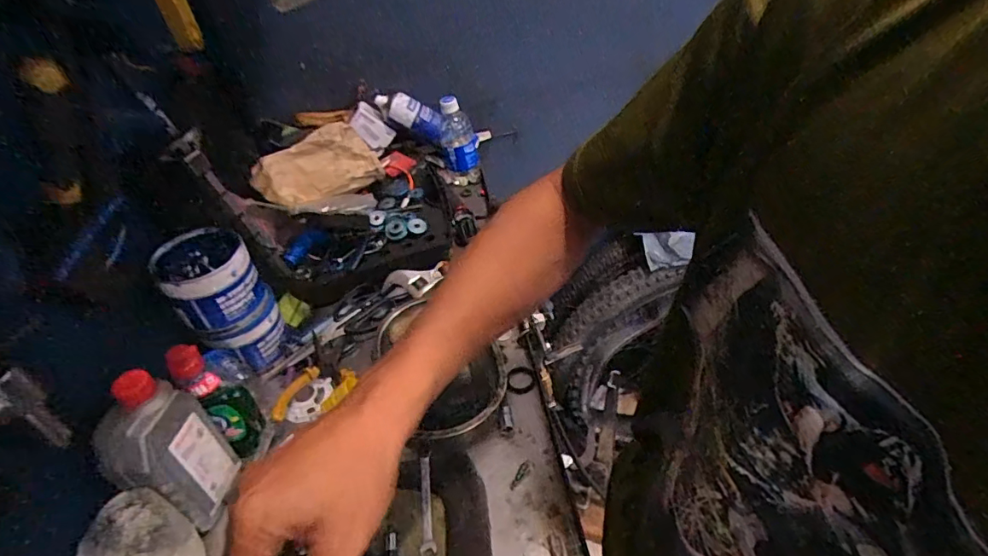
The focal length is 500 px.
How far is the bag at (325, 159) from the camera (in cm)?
82.9
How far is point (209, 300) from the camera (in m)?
0.584
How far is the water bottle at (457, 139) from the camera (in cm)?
93.8
